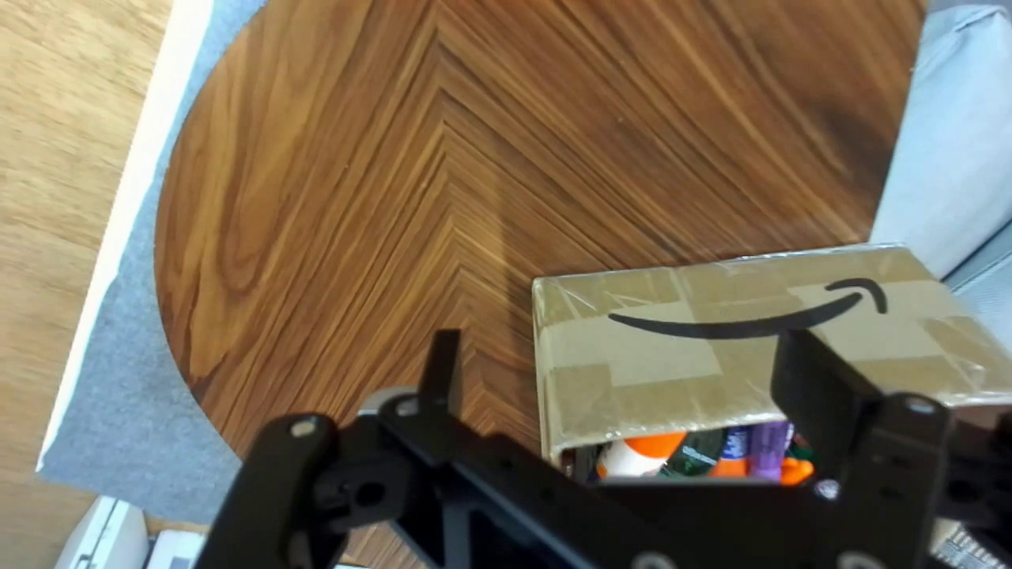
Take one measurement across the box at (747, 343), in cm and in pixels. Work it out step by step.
Physical size ≈ 19.5 cm
Edge pixels: (536, 369), (973, 317)
Apparent size = sqrt((973 - 536)^2 + (369 - 317)^2) = 440 px
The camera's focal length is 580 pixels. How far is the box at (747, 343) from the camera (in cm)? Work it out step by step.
Distance from the camera = focal length * physical size / apparent size = 580 * 19.5 / 440 = 25.7 cm
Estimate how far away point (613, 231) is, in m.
0.29
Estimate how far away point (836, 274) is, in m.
0.29
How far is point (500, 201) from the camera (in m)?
0.27
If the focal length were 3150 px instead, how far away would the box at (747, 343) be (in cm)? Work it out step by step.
Distance from the camera = focal length * physical size / apparent size = 3150 * 19.5 / 440 = 139.6 cm
